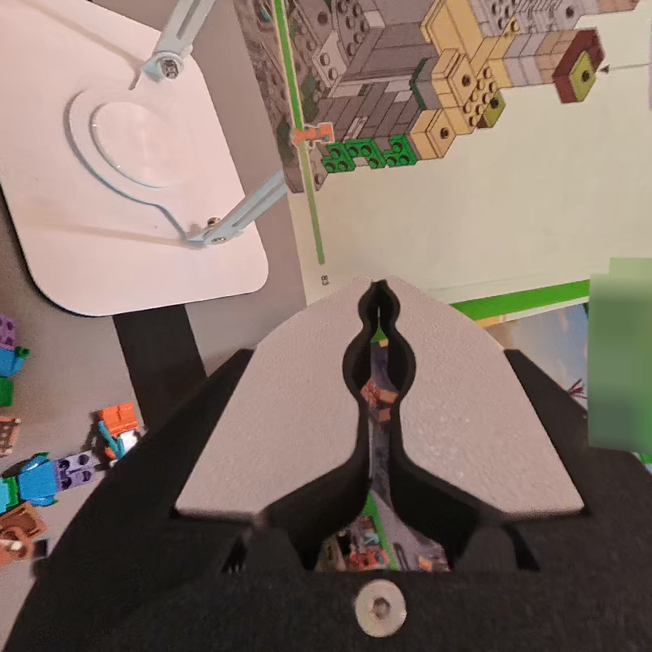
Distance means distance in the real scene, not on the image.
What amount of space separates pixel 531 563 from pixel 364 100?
0.473 ft

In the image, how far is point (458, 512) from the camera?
0.214 feet

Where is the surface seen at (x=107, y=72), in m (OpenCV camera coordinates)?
(-0.148, -0.179, 0.314)

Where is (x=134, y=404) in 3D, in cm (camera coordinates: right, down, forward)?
(-10.8, 4.4, 26.9)

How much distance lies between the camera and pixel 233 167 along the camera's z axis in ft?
1.24

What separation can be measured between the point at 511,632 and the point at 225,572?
37mm

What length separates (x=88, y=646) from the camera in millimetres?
55

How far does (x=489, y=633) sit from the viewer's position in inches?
1.84

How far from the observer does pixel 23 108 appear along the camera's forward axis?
0.27 m

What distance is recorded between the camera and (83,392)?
9.95 inches

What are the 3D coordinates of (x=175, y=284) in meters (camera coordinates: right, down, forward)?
(-0.098, -0.030, 0.306)

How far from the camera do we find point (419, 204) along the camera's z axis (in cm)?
15.4

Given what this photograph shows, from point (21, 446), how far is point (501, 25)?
0.28m

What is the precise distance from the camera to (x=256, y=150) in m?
0.41

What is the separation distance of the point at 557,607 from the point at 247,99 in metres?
0.46

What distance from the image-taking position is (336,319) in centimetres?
10.6
